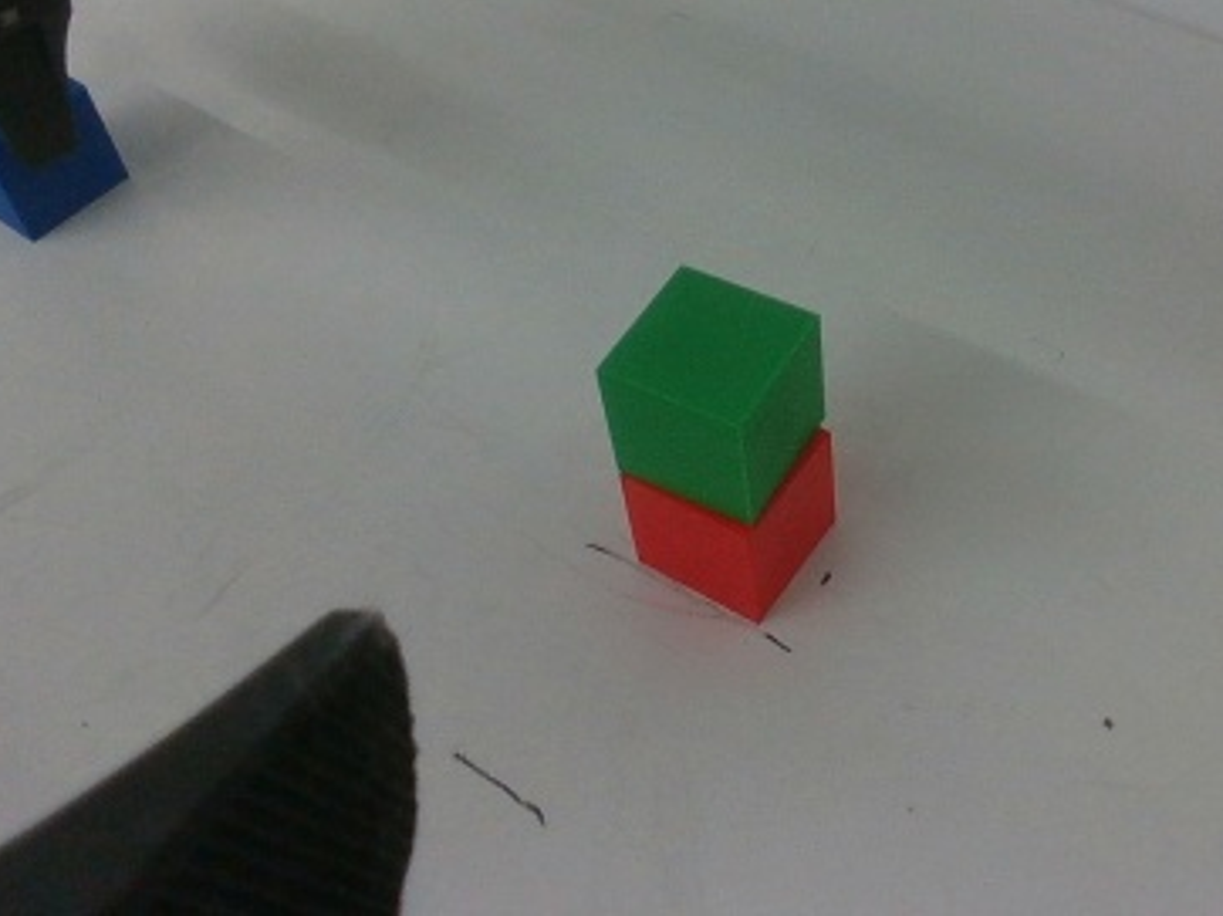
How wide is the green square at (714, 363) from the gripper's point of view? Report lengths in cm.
My estimate is 6.9 cm.
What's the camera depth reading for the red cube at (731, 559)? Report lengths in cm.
Depth: 49.3 cm.
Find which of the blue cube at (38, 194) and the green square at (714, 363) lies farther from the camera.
The blue cube is deeper.
